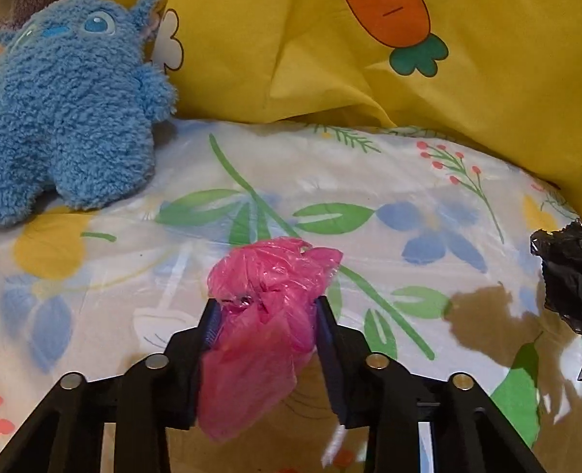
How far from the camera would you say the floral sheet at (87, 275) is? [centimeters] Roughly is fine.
14 centimetres
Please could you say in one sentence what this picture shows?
The picture shows a black gripper at a crumpled pink item over a floral cloth, with a blue plush toy and a yellow carrot-printed material behind it.
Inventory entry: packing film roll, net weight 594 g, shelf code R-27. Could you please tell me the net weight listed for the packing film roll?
The listed net weight is 594 g.
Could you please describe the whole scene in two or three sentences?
A black gripper reaches in from the bottom of the view, with a crumpled pink item between its jaws, above a white cloth printed with flowers and leaves. A fuzzy blue plush toy sits at the upper left, and a yellow material with a carrot print runs along the back. A crumpled black object is partly visible at the right edge.
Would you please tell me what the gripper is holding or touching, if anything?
A crumpled pink plastic-like item
